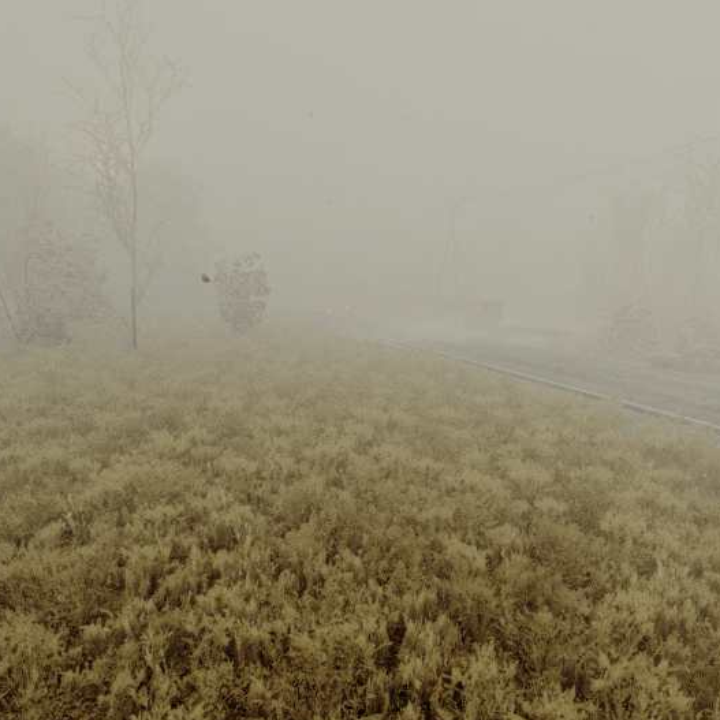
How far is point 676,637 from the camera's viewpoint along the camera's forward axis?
12.9 feet

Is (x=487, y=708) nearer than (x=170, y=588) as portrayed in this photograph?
Yes

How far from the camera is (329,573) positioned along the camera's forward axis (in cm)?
476

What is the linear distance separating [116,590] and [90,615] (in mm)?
542

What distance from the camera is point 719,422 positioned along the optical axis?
10.4m

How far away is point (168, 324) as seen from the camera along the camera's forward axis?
30019 millimetres

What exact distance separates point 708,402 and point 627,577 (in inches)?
410

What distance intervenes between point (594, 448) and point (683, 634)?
4.89m

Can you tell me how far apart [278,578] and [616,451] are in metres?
6.12

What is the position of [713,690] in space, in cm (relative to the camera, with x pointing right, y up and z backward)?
(283, -265, -337)

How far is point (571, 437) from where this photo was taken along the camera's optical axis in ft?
28.7

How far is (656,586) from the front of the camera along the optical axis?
435 cm

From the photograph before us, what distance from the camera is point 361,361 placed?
56.9ft

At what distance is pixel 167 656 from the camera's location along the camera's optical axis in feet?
13.1

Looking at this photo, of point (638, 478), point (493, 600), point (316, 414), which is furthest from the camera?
point (316, 414)

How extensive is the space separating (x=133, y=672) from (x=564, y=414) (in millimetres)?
10248

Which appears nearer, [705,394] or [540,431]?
[540,431]

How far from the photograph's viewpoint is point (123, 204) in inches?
681

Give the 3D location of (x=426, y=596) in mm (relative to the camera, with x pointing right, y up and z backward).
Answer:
(700, -2445, -4488)

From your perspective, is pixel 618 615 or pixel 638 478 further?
pixel 638 478

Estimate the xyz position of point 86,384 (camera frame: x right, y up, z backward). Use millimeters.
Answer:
(-8122, -739, -13416)

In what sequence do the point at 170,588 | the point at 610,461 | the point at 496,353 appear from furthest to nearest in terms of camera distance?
the point at 496,353, the point at 610,461, the point at 170,588
